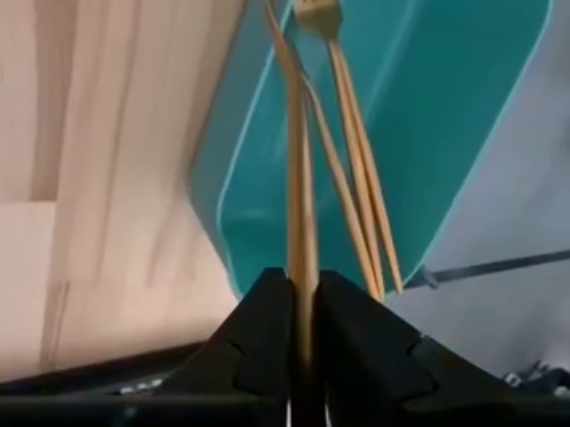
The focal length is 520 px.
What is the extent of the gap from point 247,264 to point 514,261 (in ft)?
8.960

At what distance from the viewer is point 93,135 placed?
0.812 ft

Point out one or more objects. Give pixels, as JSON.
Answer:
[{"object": "gold fork", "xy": [297, 99]}]

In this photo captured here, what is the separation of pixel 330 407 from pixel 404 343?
25 millimetres

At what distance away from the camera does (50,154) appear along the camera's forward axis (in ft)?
0.785

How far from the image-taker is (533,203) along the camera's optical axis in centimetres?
252.3

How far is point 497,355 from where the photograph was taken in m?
3.271

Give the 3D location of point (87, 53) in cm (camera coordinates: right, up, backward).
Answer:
(-8.9, 7.2, -22.7)

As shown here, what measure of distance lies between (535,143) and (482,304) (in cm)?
94.0

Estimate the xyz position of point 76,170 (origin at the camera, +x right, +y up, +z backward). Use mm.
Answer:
(-103, 21, -251)

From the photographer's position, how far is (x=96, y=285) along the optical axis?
0.955ft

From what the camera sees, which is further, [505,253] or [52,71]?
[505,253]

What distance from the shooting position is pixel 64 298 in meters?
0.283

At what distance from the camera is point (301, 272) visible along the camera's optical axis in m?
0.099

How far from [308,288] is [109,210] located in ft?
0.662

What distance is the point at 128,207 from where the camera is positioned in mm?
279

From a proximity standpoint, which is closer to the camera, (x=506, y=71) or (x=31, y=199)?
(x=31, y=199)
